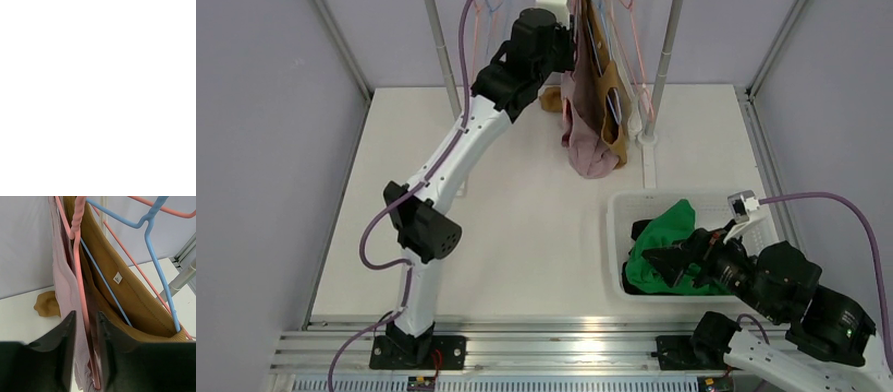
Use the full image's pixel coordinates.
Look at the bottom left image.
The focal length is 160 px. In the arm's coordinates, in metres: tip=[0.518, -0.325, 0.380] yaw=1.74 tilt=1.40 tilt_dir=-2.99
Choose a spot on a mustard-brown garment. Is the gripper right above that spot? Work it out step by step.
Mustard-brown garment: pixel (122, 298)
Where the gripper would land: (73, 365)
Gap right in the image ≈ 0.054 m
Gap up in the image ≈ 0.052 m
Image right, in the arm's axes = (cos(yaw), sin(yaw)) = (cos(1.74), sin(1.74)) = (-0.168, 0.986)
Image up, in the arm's axes = (-sin(yaw), cos(yaw)) = (-0.986, -0.168)
Move = gap right × image right + gap up × image up = 0.054 × (-0.168, 0.986) + 0.052 × (-0.986, -0.168) = (-0.060, 0.045) m
Target = tip + move = (0.518, -0.325) + (-0.060, 0.045) = (0.458, -0.280) m
Length of the move = √((-0.060)² + 0.045²) = 0.075 m
Lined up (within 0.02 m)? 0.075 ≥ 0.02, so no
